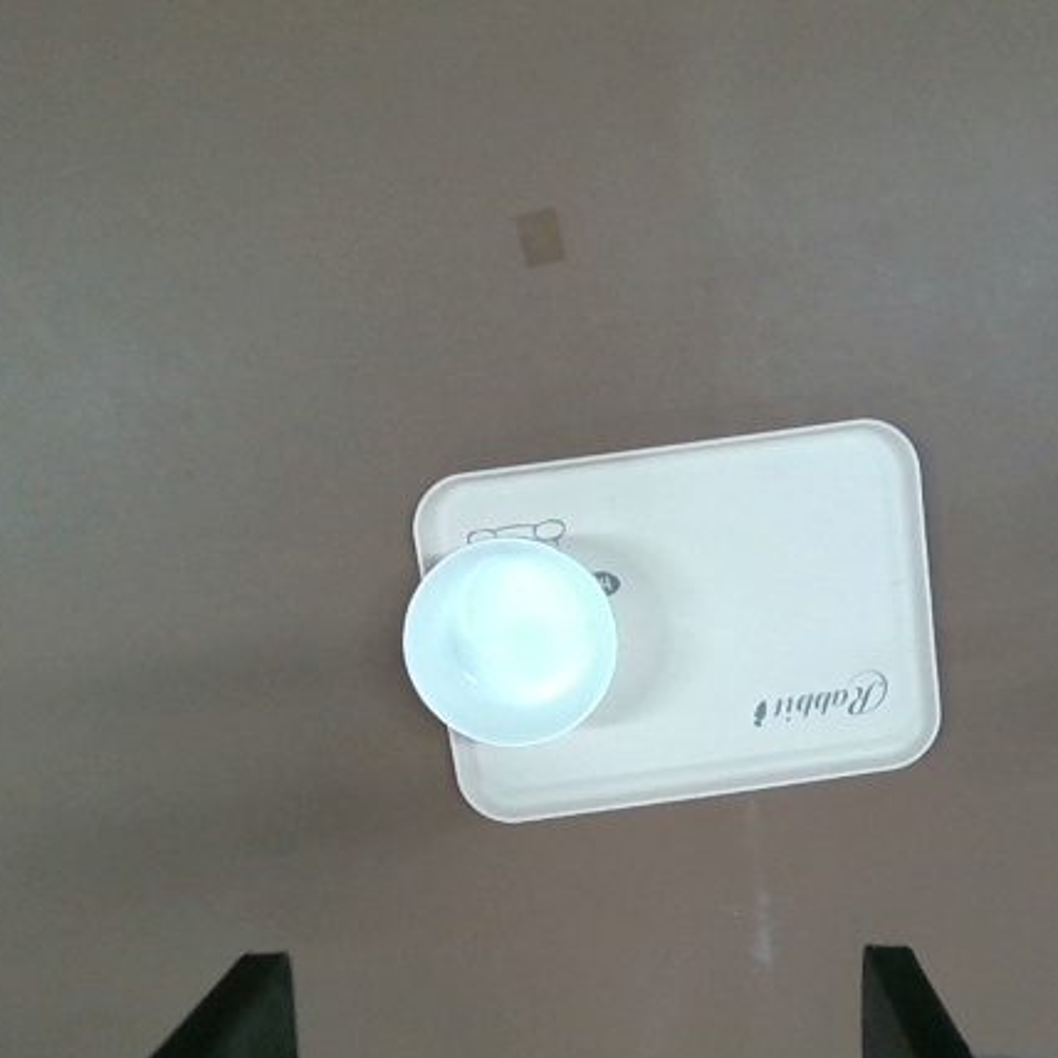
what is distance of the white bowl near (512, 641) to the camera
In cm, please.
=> 57.8
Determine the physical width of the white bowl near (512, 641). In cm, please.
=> 12.0
